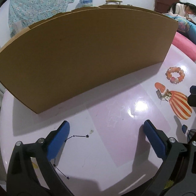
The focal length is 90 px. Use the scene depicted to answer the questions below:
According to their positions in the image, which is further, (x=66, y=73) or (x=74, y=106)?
(x=74, y=106)

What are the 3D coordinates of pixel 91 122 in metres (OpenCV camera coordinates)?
(-0.009, 0.033, 0.121)

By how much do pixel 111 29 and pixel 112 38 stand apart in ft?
0.039

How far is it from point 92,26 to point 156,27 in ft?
0.314

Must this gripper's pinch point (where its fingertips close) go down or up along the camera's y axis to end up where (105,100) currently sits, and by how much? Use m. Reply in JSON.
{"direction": "up", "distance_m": 0.030}

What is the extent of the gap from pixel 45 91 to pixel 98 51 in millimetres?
81

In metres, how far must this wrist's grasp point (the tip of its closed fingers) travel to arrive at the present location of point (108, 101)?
0.028

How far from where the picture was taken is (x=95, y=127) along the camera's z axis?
0.118m

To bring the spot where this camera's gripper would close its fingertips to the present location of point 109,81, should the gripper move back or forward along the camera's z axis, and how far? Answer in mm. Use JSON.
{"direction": "forward", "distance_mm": 20}

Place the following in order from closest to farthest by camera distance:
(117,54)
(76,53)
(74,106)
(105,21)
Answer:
(105,21), (76,53), (117,54), (74,106)

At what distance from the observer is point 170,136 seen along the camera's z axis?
95 mm

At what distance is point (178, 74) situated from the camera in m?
0.149

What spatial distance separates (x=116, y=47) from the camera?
0.320ft

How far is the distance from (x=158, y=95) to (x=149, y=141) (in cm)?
8.3

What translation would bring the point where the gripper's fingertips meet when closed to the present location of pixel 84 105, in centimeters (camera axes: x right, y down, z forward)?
(-3.2, -2.1, 0.4)

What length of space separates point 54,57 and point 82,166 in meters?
0.127

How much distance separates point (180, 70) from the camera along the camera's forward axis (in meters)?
0.148

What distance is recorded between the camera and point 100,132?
114mm

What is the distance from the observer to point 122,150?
99 millimetres

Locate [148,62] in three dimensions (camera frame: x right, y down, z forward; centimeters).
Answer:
(10.0, -7.1, 15.4)

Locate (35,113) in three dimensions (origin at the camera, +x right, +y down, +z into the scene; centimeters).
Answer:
(-11.1, 2.7, 13.5)

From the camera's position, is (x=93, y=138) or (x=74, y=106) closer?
(x=93, y=138)

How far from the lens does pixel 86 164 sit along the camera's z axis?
9.3 cm

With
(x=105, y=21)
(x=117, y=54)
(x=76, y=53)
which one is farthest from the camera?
(x=117, y=54)

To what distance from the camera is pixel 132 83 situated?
0.485 ft

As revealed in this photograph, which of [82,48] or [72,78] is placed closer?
[82,48]

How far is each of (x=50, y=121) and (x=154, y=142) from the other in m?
0.140
